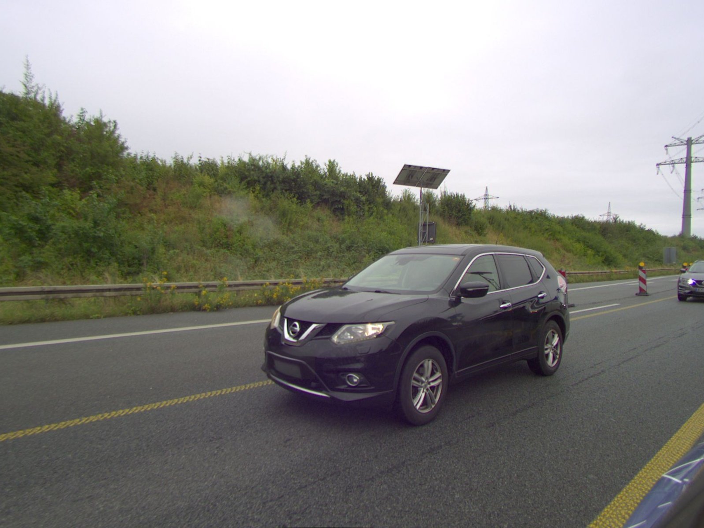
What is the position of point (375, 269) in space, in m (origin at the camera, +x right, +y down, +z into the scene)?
(0.29, 0.07, 5.71)

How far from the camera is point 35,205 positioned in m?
13.3

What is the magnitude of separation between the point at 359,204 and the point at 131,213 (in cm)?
1587

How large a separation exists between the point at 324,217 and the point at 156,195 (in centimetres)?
1061

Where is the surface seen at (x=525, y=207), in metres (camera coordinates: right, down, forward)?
(20.32, -6.35, 52.62)

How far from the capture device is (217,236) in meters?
19.3

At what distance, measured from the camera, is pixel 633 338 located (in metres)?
8.74

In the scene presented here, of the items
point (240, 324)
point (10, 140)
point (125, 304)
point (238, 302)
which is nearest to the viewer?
point (240, 324)

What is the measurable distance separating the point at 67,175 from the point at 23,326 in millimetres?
10392

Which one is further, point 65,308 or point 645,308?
point 645,308

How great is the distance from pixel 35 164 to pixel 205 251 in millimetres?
7743

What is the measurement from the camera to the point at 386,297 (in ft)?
14.4

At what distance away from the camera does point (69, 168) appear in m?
17.4

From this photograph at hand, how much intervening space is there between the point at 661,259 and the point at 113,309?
223 feet

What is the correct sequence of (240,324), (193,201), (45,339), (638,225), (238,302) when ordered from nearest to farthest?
(45,339) < (240,324) < (238,302) < (193,201) < (638,225)

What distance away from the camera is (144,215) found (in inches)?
718

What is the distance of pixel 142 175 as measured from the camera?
19891 mm

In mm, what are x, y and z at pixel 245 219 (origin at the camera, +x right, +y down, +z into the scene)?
(-4923, -1969, 19887)

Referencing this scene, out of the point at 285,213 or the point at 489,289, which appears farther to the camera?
the point at 285,213

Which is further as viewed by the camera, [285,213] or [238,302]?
[285,213]

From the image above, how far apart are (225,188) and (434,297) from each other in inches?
837

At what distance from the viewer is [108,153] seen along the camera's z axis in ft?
60.6

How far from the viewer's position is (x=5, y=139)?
15441 millimetres
